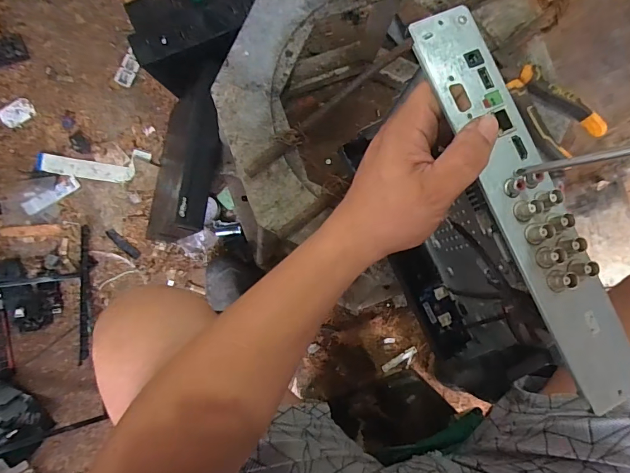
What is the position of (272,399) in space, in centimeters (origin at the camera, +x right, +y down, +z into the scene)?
(-2.9, 11.1, 26.8)

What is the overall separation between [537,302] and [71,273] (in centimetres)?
81.5

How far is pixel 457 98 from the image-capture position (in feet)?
0.787

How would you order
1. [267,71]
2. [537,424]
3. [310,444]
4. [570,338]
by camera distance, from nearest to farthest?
[570,338] < [310,444] < [537,424] < [267,71]

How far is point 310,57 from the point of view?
2.762 ft

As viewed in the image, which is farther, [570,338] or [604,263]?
[604,263]

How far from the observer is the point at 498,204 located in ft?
0.766

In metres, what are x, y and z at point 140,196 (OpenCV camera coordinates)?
(-0.346, -0.079, 0.811)

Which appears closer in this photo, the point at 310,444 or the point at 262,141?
the point at 310,444

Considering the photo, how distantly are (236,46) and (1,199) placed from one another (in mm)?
604

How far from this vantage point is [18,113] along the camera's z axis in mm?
809

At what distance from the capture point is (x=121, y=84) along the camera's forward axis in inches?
32.69

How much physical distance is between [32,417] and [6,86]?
63.3 cm

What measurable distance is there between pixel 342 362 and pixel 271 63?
56.1 cm

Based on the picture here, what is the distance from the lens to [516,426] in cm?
41.8

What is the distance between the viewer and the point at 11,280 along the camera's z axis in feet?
2.528

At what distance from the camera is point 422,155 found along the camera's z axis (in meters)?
0.236

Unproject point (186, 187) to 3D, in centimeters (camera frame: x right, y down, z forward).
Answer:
(-18.7, -7.1, 59.3)

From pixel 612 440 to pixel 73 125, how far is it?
976 mm

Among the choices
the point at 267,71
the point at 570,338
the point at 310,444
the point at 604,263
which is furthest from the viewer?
the point at 604,263

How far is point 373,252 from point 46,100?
0.851 meters

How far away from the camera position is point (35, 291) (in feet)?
2.502

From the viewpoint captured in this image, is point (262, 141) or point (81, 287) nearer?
point (262, 141)
